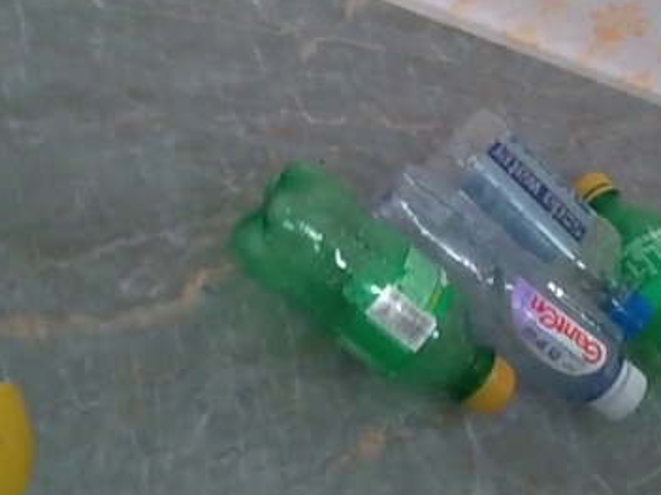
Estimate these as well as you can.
To help someone find the white cap located at (626, 392), should I tell them to look right of the green bottle located at (368, 288) in the image?
yes
The white cap located at (626, 392) lands on which side, left or right, if the image is flipped top-to-bottom?
right
